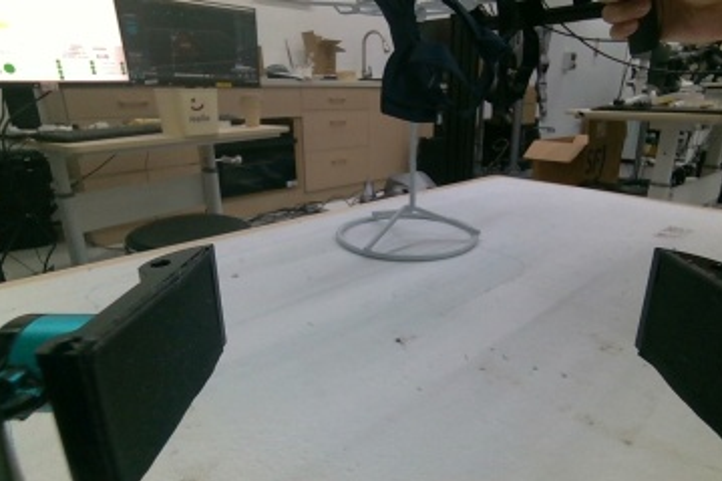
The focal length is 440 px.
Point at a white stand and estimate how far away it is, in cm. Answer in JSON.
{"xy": [411, 212], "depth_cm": 47.9}
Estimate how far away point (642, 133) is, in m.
3.29
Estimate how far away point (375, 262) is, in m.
0.36
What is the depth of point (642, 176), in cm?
356.2
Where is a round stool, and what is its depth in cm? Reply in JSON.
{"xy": [179, 228], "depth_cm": 118.5}
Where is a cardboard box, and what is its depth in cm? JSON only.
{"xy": [574, 159], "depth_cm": 218.3}
